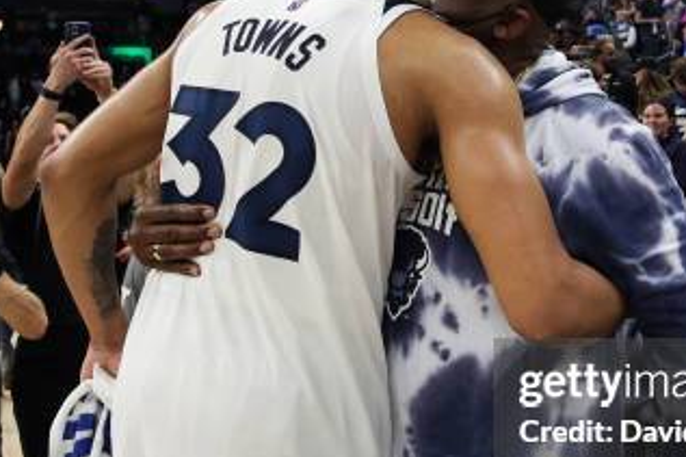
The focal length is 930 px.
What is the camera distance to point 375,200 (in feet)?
4.36

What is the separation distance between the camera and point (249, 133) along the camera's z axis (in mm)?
1352

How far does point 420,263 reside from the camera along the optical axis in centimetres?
140

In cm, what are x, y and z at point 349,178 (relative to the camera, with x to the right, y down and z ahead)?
(1, -7, 131)

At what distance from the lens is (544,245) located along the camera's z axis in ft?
3.90

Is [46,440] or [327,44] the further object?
[46,440]

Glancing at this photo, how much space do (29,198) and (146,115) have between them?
1.91m

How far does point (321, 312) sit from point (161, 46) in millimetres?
27638

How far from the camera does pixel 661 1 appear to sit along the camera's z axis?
1505 centimetres

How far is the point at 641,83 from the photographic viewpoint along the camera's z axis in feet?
16.0

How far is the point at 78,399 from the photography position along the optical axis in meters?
1.76

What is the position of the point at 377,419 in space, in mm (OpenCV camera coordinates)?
(51, 277, 1340)

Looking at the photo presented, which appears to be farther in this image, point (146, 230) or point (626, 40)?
point (626, 40)

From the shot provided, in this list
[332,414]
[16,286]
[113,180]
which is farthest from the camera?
[16,286]

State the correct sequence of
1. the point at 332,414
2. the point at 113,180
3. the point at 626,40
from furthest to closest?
the point at 626,40
the point at 113,180
the point at 332,414

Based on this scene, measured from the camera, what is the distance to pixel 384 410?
1357mm

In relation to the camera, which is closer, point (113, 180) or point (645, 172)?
point (645, 172)

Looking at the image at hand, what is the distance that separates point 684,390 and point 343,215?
56 cm

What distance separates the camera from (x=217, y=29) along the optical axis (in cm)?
144

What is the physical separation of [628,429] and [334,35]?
2.61 feet

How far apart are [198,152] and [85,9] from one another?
2806cm

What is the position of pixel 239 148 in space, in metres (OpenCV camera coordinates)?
(-0.15, -0.12, 1.36)

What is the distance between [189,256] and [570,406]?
60cm
